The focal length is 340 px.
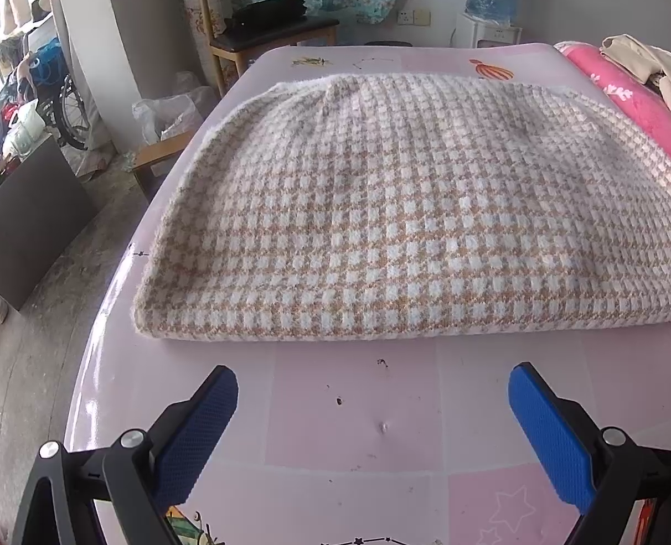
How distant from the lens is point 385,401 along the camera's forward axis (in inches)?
6.66

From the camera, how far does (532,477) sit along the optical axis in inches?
5.15

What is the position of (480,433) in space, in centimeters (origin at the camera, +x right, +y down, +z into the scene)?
(7.3, 8.5, 15.1)

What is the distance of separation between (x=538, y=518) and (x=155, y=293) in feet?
0.83

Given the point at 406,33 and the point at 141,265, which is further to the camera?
the point at 406,33

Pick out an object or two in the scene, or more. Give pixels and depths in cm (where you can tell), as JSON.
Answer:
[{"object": "dark cabinet", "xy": [23, 222]}, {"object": "folded knit garment", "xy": [427, 211], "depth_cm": 18.9}, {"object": "wooden chair", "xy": [261, 28], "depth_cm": 93.5}, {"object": "pale pink mat", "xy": [372, 421], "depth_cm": 16.4}]

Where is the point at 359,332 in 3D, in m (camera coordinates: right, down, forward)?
(0.012, 0.031, 0.175)

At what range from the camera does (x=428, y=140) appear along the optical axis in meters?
0.22

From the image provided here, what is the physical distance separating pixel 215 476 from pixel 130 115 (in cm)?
156.9

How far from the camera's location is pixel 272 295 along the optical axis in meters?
0.19

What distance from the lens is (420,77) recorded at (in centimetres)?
28.2

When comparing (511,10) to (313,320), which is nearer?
(313,320)

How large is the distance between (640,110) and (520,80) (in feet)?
0.64

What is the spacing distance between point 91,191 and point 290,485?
1584mm

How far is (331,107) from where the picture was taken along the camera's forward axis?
26.9 cm

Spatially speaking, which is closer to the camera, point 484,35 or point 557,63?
point 557,63

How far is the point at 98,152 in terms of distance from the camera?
126.9 centimetres

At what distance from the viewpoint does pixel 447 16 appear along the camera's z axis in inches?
50.55
